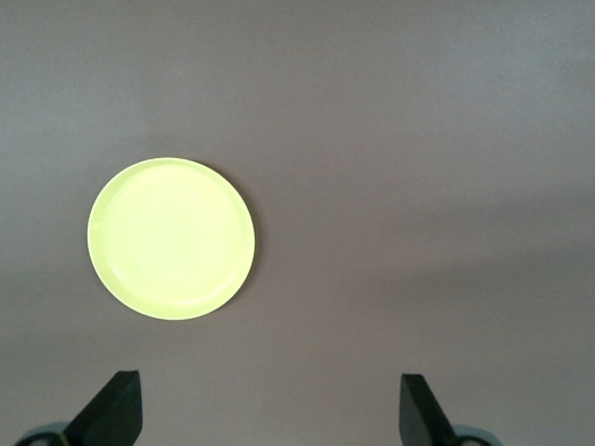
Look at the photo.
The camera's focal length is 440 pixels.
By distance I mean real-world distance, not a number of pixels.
**Question:** From point (158, 129), how far is point (178, 273)? Reply in plain English.
**Answer:** I get 6.5 in.

**Question:** In the actual world, point (419, 166) is how far from point (213, 403)? Reply in plain English.
**Answer:** The distance is about 15.0 in.

**Question:** What depth would a depth sensor at the camera report for point (178, 273)? Reply in plain English.
**Answer:** About 20.2 in.

**Question:** What distance is point (416, 323) from the camera at? Reply in plain English.
**Answer:** Estimated at 20.9 in.

**Question:** For this image, determine the depth of point (158, 129). Reply in plain English.
**Answer:** Close to 19.3 in.

